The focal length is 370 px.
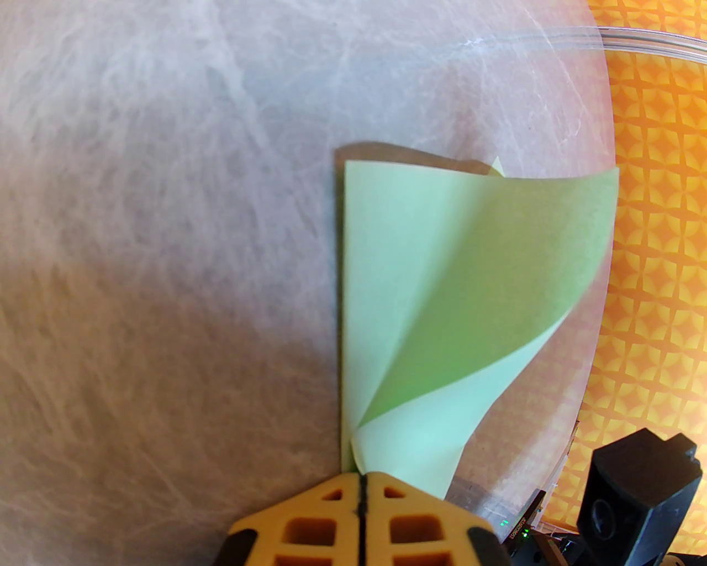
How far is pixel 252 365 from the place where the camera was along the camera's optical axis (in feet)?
0.21

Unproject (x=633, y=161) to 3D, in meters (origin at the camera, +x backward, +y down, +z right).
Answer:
(-0.438, -0.223, 0.471)

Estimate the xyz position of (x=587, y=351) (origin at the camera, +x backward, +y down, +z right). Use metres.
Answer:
(-0.396, 0.071, 0.305)

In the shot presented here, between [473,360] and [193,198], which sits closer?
[193,198]

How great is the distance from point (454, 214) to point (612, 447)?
105 millimetres

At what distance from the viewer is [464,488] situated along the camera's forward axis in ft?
0.53

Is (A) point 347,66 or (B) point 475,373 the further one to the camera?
(B) point 475,373

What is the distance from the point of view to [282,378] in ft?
0.23

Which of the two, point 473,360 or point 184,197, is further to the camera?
point 473,360

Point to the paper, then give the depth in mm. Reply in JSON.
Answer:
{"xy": [408, 249], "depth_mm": 85}

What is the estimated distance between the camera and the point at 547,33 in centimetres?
15.1

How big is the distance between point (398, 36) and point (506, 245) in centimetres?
6.3

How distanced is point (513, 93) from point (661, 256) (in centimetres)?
54.0

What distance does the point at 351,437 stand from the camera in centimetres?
8.7

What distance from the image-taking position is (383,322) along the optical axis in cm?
8.5

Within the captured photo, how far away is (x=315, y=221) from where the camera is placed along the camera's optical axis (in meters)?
0.07

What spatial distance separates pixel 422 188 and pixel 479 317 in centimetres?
3.8

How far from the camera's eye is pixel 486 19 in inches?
3.94
